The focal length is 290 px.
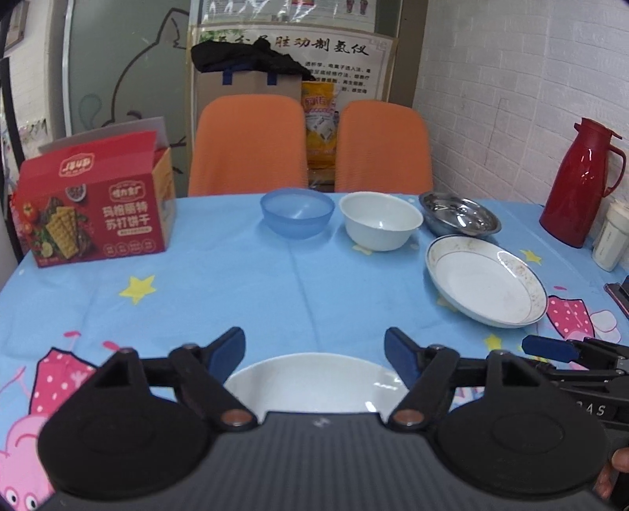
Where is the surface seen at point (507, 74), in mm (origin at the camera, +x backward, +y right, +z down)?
(-668, 593, -608)

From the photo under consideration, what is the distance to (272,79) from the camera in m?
0.961

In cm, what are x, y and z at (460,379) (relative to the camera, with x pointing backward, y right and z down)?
(-8.6, 4.6, 4.0)

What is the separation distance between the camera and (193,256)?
33.5 cm

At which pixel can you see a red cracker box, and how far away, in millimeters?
(92, 204), 262 millimeters

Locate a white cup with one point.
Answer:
[611,240]

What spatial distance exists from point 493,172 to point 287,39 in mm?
1008

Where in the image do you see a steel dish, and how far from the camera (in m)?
(459, 214), 0.459 m

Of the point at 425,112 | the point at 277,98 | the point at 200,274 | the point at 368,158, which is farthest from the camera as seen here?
the point at 425,112

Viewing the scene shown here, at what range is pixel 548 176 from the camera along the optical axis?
2.025 feet

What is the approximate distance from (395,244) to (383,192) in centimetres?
66.2

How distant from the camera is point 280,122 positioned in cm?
80.0

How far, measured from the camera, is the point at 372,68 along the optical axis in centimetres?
114.7

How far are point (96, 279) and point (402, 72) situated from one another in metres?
1.454

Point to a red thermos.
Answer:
(582, 185)

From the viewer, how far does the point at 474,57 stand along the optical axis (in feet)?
2.592

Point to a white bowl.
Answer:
(380, 220)

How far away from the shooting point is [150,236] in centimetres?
31.5

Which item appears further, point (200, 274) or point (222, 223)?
point (222, 223)

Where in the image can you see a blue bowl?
(297, 212)

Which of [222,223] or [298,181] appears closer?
[222,223]

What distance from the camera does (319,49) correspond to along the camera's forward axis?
105.6 centimetres

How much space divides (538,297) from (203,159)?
2.903 ft
